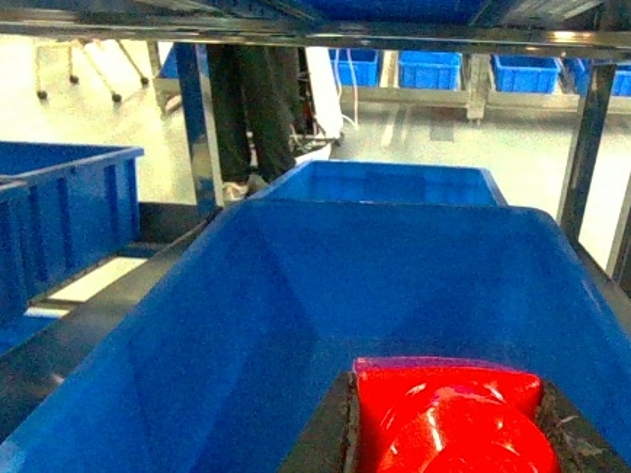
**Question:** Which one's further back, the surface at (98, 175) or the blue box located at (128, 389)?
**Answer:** surface at (98, 175)

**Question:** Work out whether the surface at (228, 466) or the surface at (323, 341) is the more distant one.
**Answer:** surface at (323, 341)

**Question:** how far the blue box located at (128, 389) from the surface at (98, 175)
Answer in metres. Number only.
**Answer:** 0.681

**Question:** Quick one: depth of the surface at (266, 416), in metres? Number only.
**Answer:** 0.546

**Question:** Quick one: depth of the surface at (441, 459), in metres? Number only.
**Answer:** 0.071

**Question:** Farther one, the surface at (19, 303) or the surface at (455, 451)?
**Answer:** surface at (19, 303)

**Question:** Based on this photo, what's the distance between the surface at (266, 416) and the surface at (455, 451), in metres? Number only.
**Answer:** 0.500

